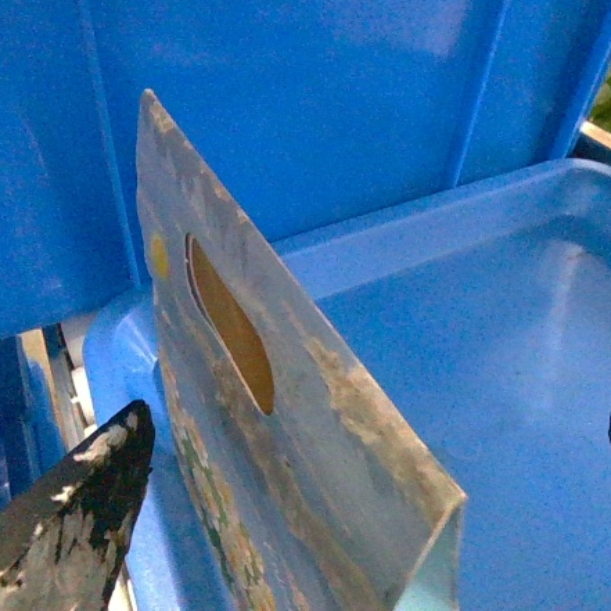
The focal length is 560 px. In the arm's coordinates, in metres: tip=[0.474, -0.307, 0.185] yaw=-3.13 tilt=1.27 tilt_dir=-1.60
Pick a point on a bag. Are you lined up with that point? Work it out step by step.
Bag: pixel (301, 417)
Where the gripper would land if it went straight down: (329, 600)
Error right in the picture ≈ -0.016 m
Error up in the picture ≈ -0.005 m (measured parallel to the ground, though from here the point appears above the landing spot)
Picture right, in the arm's axes = (cos(yaw), sin(yaw)) = (cos(-3.13), sin(-3.13)) = (-1.000, -0.012)
Picture up, in the arm's axes = (-sin(yaw), cos(yaw)) = (0.012, -1.000)
Move = error right * picture right + error up * picture up = -0.016 * (-1.000, -0.012) + (-0.005) * (0.012, -1.000) = (0.016, 0.005) m
Target = tip + move = (0.474, -0.307) + (0.016, 0.005) = (0.490, -0.302) m
Length of the move = sqrt(0.016^2 + 0.005^2) = 0.017 m
Lined up (within 0.02 m)? 0.017 < 0.02, so yes
